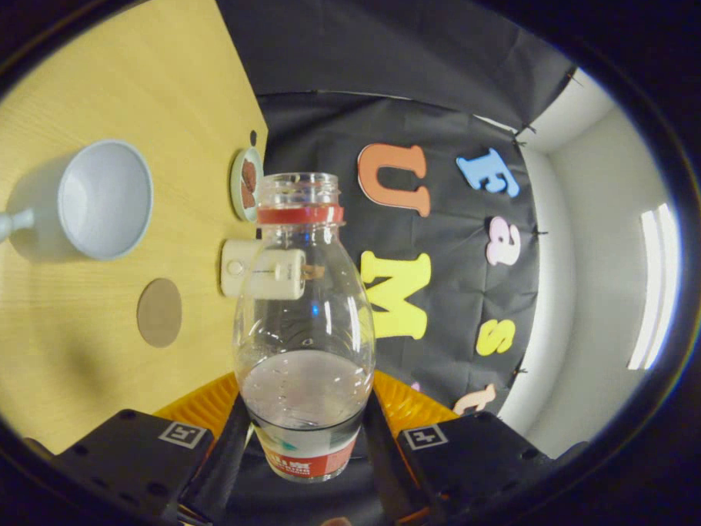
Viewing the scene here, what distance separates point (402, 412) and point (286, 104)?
1.147m

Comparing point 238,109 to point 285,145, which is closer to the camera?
point 238,109

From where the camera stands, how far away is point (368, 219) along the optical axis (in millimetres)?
863

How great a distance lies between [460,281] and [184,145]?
1.016m

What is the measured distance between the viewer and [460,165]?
1002 millimetres

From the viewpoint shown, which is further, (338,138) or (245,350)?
(338,138)

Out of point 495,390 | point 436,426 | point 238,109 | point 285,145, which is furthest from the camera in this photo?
point 495,390

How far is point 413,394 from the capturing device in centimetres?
10.6

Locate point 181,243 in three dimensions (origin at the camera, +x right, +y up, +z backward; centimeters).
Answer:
(-28.4, 4.1, -35.8)

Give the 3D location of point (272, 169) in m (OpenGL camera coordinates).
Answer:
(-0.258, 0.377, -0.797)

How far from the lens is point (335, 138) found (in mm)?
857

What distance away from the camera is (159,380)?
248mm

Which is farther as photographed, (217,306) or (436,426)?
(217,306)

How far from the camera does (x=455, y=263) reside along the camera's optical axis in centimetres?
94.7

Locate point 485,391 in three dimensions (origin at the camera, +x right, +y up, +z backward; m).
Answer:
(0.723, -0.714, -0.981)

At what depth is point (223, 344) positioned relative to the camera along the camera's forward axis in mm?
478

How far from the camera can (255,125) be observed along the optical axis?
715 millimetres

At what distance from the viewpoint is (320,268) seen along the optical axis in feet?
0.302

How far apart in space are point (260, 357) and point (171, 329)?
33.2cm

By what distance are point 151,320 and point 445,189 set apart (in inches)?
42.14

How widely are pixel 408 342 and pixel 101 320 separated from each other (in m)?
0.899

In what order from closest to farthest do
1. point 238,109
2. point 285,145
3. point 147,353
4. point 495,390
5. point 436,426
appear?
point 436,426 < point 147,353 < point 238,109 < point 285,145 < point 495,390

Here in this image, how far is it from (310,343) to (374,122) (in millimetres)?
1085
